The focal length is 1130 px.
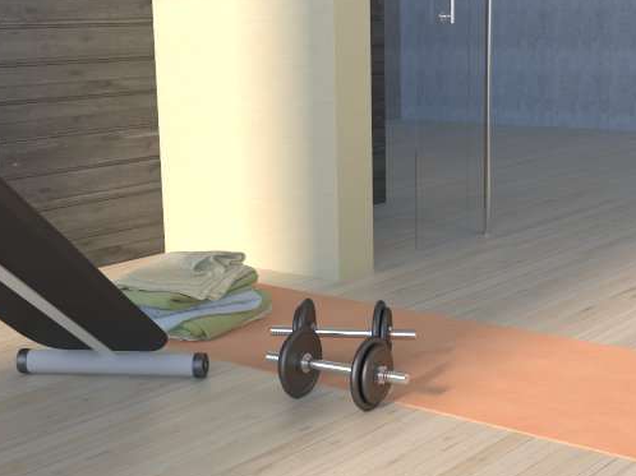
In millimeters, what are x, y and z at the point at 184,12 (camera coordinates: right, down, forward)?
(-490, -831, 4203)

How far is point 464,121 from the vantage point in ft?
14.7

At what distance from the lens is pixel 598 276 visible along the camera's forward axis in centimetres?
391

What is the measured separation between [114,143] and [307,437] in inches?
81.3

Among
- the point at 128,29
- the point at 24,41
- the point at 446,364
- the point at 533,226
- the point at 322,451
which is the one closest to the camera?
the point at 322,451

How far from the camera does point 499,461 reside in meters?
2.30

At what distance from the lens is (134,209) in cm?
434

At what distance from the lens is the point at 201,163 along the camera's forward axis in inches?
168

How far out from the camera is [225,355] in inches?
121

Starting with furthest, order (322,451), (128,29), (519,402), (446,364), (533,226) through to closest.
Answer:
(533,226) → (128,29) → (446,364) → (519,402) → (322,451)

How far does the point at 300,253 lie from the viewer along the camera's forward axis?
4022mm

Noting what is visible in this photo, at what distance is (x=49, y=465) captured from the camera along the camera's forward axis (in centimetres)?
235

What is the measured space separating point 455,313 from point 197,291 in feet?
2.65

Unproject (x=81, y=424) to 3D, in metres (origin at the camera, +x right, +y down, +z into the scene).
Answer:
(-0.54, 0.42, 2.59)

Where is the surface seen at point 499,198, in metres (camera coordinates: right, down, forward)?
(0.91, -0.20, 5.62)

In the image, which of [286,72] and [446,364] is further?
[286,72]

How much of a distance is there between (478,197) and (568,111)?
4701 millimetres

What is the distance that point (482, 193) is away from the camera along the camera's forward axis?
4.64 m

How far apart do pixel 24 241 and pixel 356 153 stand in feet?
6.47

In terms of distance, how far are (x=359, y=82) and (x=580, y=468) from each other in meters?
1.96

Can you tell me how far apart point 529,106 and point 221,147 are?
553cm

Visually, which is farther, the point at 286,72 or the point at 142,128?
the point at 142,128

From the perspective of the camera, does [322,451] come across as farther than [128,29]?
No
